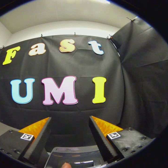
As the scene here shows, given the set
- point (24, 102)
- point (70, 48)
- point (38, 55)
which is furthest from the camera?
point (70, 48)

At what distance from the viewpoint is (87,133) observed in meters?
0.694

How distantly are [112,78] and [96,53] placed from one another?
411 mm

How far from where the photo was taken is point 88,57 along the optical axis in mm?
885

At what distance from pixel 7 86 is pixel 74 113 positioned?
870 millimetres

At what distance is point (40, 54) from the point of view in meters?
0.740

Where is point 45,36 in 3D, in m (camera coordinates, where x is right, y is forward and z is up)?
(-0.512, 0.793, 0.810)

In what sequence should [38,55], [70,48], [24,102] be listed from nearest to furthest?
[24,102], [38,55], [70,48]

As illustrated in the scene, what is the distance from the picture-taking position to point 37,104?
0.654 m

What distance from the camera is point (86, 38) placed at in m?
0.942

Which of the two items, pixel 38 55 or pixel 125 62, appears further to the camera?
pixel 125 62

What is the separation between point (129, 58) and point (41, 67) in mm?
1086

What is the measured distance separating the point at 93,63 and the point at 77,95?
1.502 feet

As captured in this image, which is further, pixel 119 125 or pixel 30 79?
pixel 119 125

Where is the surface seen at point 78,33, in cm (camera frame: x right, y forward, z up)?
(-4.4, 93.6, 90.7)

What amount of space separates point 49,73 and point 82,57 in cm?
43.8

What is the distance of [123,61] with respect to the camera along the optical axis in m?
0.943

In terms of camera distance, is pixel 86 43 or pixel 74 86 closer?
pixel 74 86

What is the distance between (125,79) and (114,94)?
0.274m

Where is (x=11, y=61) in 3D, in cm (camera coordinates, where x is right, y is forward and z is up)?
(-89.3, 60.2, 35.5)

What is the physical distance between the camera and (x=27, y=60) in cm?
68.2

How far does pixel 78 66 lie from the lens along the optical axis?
0.829 meters

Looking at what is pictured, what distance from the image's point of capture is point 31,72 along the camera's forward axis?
682 millimetres
